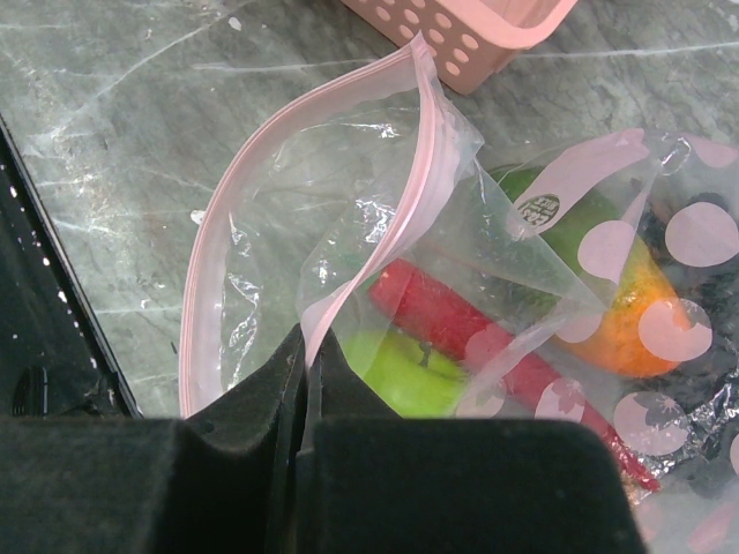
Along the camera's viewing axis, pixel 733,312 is 0.204 metres out.
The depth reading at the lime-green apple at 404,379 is 0.197 metres.
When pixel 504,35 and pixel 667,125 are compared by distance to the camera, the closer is pixel 504,35.
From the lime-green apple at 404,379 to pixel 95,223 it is 0.182 metres.
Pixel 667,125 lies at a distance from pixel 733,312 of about 0.133 metres.
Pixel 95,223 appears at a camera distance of 0.254 metres.
